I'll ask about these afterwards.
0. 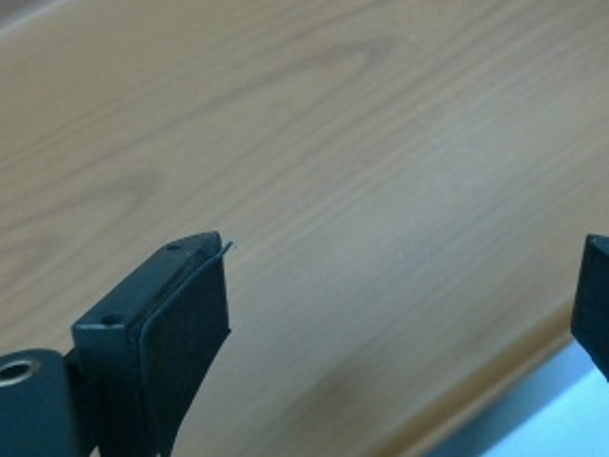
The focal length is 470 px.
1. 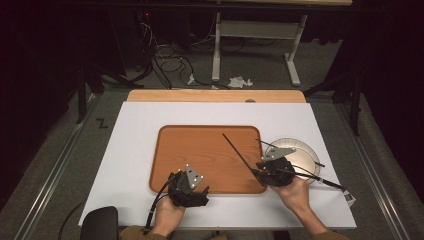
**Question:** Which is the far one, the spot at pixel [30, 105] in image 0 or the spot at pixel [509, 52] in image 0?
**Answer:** The spot at pixel [30, 105] in image 0.

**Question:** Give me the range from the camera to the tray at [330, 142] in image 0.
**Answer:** 16.4 centimeters.

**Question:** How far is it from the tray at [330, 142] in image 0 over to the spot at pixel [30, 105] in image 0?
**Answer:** 13.3 centimeters.

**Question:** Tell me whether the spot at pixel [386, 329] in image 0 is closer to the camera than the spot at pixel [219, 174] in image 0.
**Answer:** Yes.

